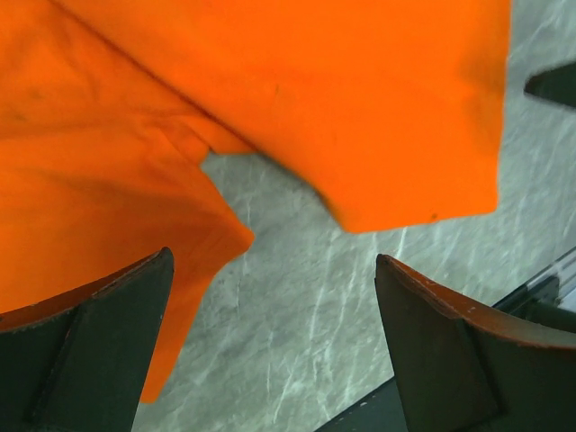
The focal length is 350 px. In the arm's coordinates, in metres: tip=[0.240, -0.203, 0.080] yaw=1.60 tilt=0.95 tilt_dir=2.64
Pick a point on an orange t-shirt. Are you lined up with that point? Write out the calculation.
Orange t-shirt: at (374, 98)
Spot straight below the gripper: (210, 237)
Gap right in the picture ≈ 0.132 m
Gap up in the picture ≈ 0.097 m
Picture right, in the arm's axes = (cos(yaw), sin(yaw)) = (cos(1.60), sin(1.60)) = (-0.029, 1.000)
Picture up, in the arm's axes = (-sin(yaw), cos(yaw)) = (-1.000, -0.029)
Move = gap right × picture right + gap up × picture up = 0.132 × (-0.029, 1.000) + 0.097 × (-1.000, -0.029) = (-0.101, 0.129) m
Target = tip + move = (0.240, -0.203) + (-0.101, 0.129) = (0.139, -0.074) m
Length of the move = √((-0.101)² + 0.129²) = 0.164 m
Lined up (within 0.02 m)? 0.164 ≥ 0.02, so no
